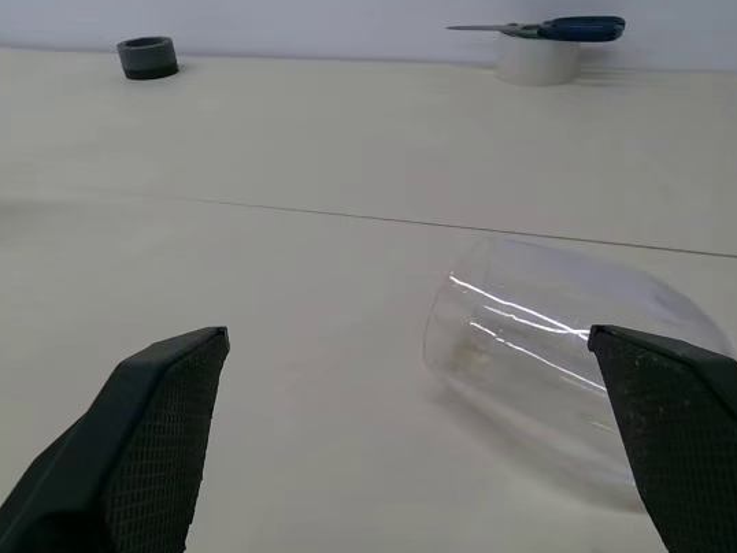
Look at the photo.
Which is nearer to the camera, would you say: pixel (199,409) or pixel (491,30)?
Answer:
Pixel (199,409)
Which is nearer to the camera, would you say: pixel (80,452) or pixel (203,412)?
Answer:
Pixel (80,452)
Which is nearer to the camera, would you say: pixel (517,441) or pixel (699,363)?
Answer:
Pixel (699,363)
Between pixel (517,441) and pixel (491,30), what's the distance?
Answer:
22.7 in
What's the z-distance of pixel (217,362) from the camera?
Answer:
3.7 in
